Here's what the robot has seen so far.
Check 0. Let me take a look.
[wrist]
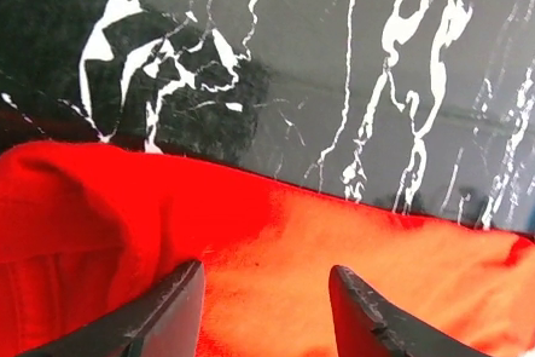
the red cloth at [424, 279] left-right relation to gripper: right
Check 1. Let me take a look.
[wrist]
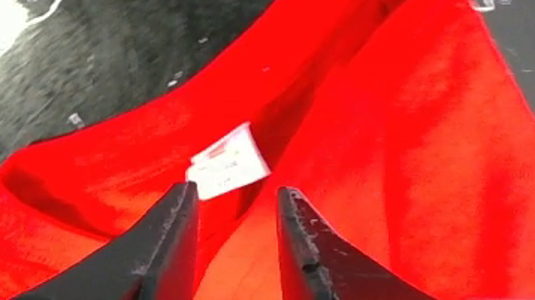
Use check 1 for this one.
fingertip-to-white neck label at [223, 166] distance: 6.2 centimetres
